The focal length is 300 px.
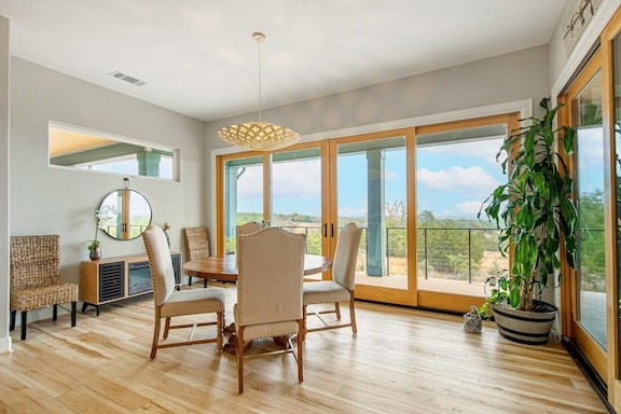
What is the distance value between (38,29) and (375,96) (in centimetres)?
354

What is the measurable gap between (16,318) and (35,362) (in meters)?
1.22

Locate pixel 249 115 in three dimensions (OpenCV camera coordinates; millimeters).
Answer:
(-1014, -1521, 5015)

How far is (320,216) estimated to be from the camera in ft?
14.3

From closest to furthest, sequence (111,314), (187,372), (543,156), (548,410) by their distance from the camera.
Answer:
(548,410) < (187,372) < (543,156) < (111,314)

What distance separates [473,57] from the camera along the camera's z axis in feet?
10.7

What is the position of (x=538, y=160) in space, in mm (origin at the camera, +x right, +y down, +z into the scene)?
(2269, -464, 2904)

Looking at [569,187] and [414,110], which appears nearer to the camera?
[569,187]

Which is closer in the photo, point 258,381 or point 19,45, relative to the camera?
point 258,381

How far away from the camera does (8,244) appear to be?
2680 millimetres

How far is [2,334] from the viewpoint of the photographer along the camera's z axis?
2.59 meters

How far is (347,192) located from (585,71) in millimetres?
2625

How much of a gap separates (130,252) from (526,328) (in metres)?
4.84

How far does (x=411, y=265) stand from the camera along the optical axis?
3627 millimetres

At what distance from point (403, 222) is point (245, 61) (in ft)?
8.78

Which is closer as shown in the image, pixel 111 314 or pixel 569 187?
pixel 569 187

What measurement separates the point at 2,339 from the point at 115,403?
1.65 metres

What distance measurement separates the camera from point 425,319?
3259mm

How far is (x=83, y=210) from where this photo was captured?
12.5ft

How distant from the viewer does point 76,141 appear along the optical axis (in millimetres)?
3836

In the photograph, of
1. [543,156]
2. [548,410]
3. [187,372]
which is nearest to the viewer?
[548,410]

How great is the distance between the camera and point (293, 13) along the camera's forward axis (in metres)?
2.54

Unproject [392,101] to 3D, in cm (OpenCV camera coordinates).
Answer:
(106, -134, 379)
